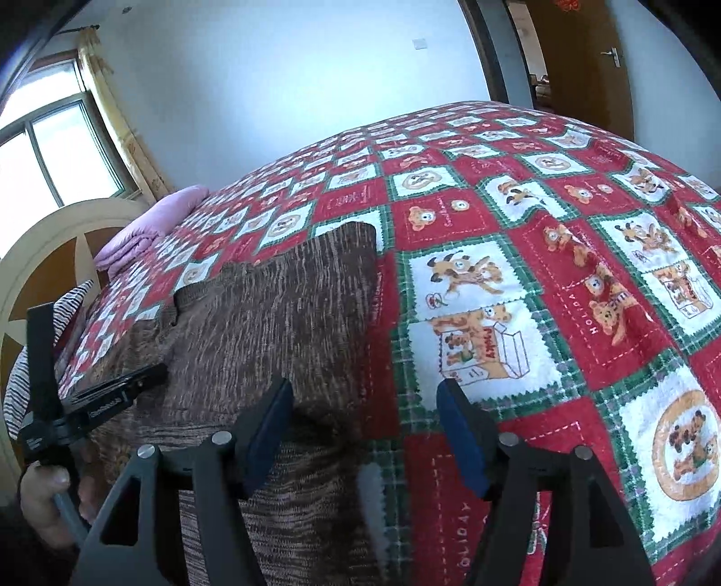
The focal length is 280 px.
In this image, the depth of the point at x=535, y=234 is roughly 18.0 cm.
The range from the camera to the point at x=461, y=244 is 20.3 cm.
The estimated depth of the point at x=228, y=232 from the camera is 47.3 cm.
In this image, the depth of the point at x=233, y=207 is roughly 62.1 cm.
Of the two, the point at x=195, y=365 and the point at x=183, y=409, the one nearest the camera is the point at x=183, y=409.
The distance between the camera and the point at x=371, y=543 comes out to 8.3 cm.
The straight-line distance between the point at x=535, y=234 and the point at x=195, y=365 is 29.4 cm.
